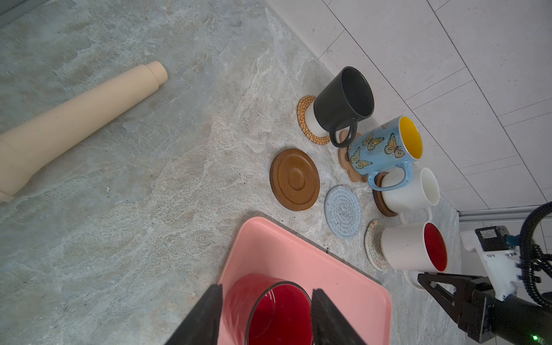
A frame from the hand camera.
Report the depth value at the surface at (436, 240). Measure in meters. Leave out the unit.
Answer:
0.380
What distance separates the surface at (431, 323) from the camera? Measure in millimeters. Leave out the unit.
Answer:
500
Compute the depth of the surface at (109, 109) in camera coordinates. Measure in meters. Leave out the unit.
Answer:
0.222
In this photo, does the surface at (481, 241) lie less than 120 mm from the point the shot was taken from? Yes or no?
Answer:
no
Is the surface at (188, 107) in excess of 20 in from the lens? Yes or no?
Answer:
no
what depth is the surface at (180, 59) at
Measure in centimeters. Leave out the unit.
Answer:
30.3
